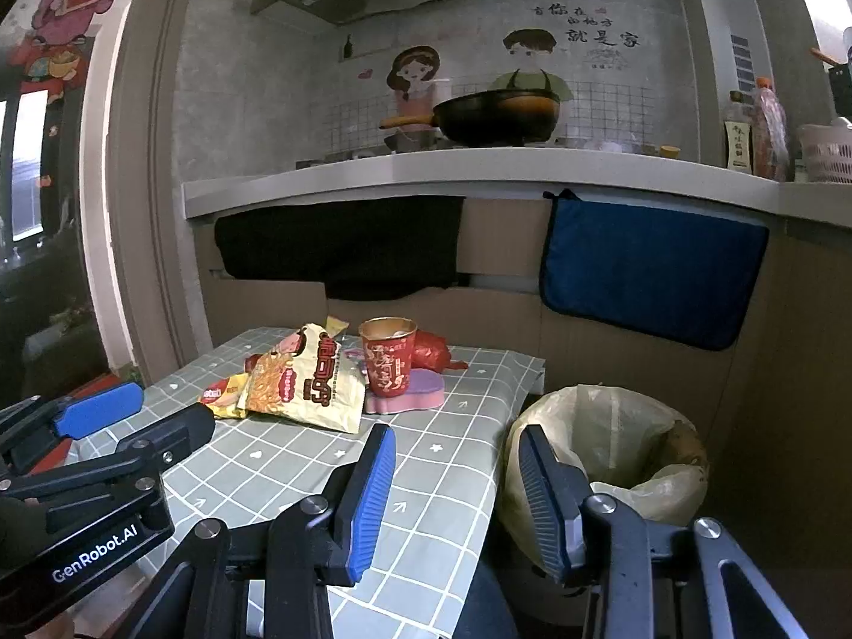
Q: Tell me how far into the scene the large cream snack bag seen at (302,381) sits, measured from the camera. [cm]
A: 44.3
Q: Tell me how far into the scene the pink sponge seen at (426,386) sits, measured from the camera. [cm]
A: 48.0
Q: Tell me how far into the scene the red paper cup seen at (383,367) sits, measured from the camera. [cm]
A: 43.2
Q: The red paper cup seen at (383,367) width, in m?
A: 0.055
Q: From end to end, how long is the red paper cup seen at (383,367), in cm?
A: 10.2
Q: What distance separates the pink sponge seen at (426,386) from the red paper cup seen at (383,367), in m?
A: 0.074
